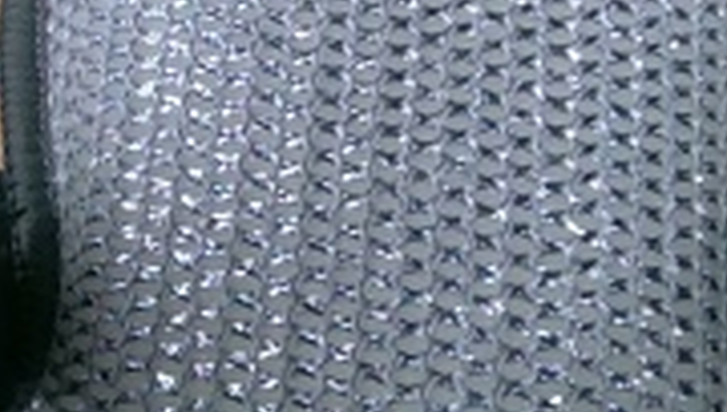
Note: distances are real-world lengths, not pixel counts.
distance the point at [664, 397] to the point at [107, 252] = 53 millimetres.
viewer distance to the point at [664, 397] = 83 millimetres.
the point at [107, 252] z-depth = 82 millimetres.
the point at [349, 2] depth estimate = 85 millimetres.
